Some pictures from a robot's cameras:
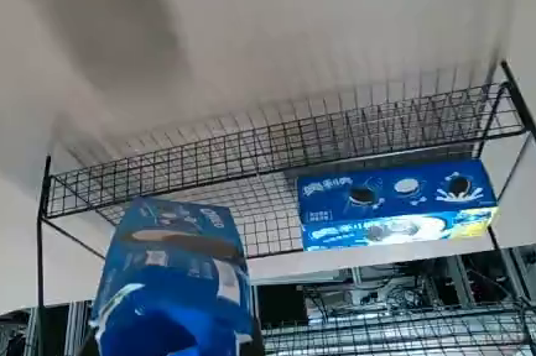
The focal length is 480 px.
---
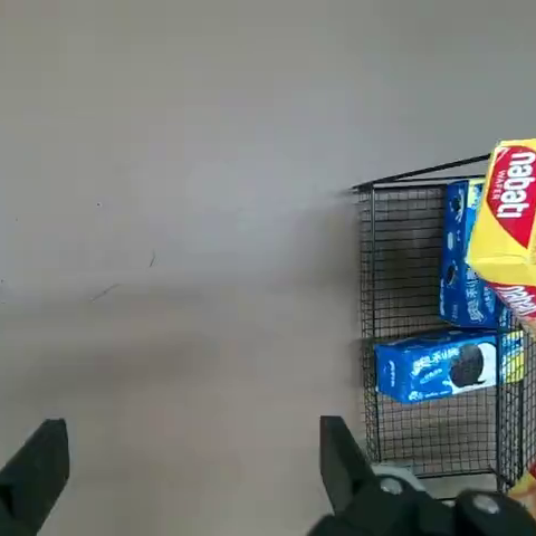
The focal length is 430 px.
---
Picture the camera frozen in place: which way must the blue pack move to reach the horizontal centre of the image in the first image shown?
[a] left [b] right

[b]

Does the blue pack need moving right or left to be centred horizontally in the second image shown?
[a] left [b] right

[a]

